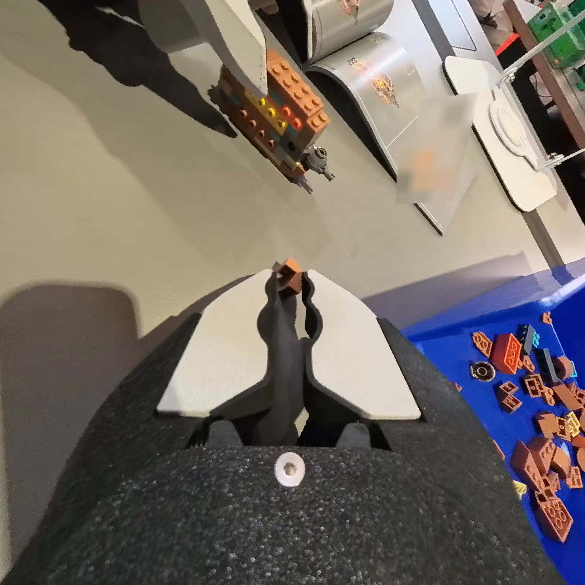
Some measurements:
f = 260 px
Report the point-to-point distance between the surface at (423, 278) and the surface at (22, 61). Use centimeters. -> The surface at (423, 278) and the surface at (22, 61) sit about 28.2cm from each other.
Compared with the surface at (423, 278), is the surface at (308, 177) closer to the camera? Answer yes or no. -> yes
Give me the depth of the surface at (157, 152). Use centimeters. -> From where the picture was taken, the surface at (157, 152) is about 14.4cm away.
